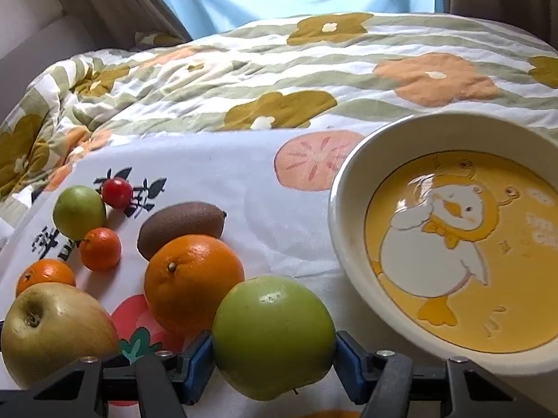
what depth is the red fruit at (115,189) at
(A) 29 cm
(B) 47 cm
(C) 76 cm
=> (A)
Determine whether the green apple at (273,331) is narrower than 6 cm.
(A) No
(B) Yes
=> (B)
Next: the green apple at (273,331) or the cream bowl at (413,137), which is closer to the camera?
(A) the cream bowl
(B) the green apple
=> (B)
